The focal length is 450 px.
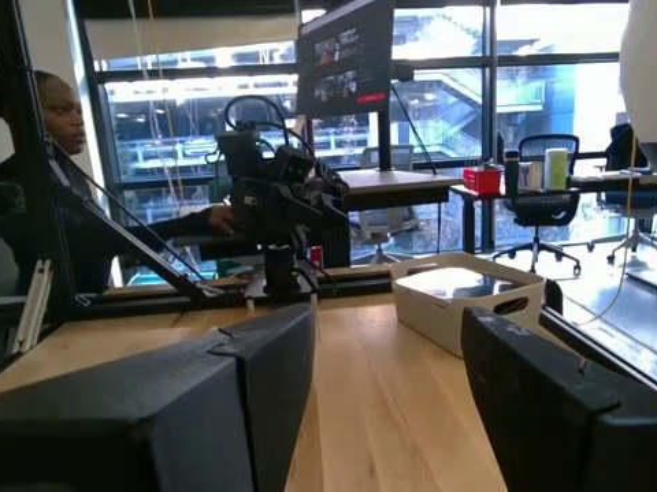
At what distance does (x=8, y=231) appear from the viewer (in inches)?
28.68

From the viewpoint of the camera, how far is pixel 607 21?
339.1cm

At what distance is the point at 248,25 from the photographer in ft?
10.494

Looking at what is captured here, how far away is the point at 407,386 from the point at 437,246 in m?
2.932

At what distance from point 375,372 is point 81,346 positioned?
428 mm

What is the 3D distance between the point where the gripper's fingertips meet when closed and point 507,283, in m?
0.519

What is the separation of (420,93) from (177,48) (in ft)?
6.007

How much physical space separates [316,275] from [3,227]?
50.9cm

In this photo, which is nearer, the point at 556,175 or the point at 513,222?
the point at 556,175

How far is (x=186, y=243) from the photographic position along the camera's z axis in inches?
40.32

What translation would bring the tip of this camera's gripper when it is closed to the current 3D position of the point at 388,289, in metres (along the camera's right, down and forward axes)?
(0.090, 0.057, 0.668)

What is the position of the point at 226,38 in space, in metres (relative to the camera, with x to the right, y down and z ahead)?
(-0.725, -1.486, 3.212)

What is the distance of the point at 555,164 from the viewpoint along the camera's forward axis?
2.294 metres

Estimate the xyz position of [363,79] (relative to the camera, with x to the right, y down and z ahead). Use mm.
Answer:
(100, -467, 1243)

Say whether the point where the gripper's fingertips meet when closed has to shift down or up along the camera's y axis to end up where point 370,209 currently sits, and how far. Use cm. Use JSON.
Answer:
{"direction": "up", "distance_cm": 11.5}

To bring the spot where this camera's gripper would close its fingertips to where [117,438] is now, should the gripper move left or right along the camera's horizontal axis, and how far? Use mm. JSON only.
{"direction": "left", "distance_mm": 33}

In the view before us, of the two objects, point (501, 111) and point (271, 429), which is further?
point (501, 111)

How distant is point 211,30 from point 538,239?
2.875m

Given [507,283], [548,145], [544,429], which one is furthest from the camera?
[548,145]

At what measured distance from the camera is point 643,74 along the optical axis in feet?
0.652

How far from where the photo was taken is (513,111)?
3.491m

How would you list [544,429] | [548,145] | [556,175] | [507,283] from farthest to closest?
1. [548,145]
2. [556,175]
3. [507,283]
4. [544,429]

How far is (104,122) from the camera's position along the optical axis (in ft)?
10.883

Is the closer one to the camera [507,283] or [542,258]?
[507,283]

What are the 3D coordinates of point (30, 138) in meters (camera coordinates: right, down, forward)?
(-0.439, -0.159, 0.674)

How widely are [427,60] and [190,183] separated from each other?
2058 mm

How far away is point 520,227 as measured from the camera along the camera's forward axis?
3155 mm
